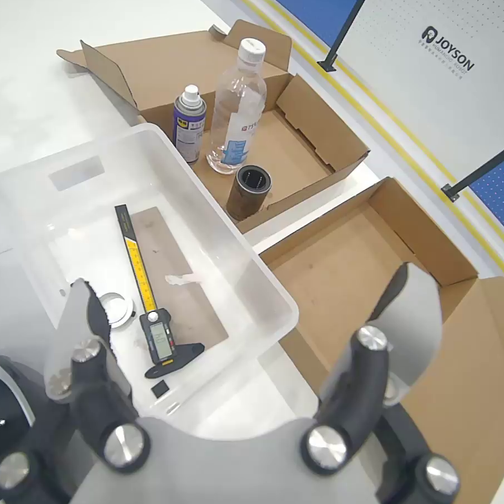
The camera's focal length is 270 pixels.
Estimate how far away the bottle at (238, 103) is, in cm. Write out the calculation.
Physical size ≈ 17.7 cm
Opposite edges: (227, 173), (250, 38)
Size in the image = √((250 − 227)² + (173 − 38)²) = 137 px
Depth = focal length × physical size / size in the image = 270 × 17.7 / 137 = 34.9 cm
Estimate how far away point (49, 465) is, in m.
0.07
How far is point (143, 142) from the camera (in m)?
0.33
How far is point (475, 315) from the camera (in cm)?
37.8
